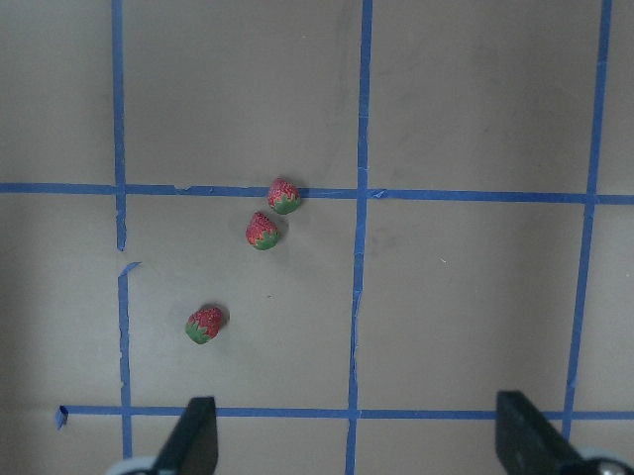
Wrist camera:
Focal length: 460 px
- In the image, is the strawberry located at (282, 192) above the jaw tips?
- yes
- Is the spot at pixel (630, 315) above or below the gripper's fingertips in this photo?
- above
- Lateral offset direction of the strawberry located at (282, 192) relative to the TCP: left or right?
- left
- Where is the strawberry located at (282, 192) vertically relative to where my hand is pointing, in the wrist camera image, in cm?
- 7.3 centimetres up
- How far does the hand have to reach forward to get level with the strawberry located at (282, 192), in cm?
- 28.4 centimetres
